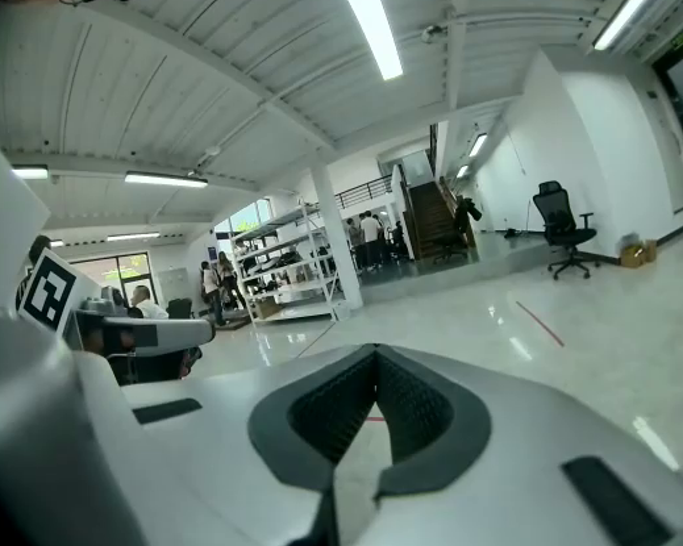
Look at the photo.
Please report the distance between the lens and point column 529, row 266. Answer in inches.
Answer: about 82in
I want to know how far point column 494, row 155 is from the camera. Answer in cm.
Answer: about 327cm
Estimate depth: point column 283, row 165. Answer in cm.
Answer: about 333cm
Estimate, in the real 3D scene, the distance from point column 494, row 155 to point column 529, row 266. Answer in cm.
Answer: about 303cm
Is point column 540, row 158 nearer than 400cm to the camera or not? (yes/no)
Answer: yes
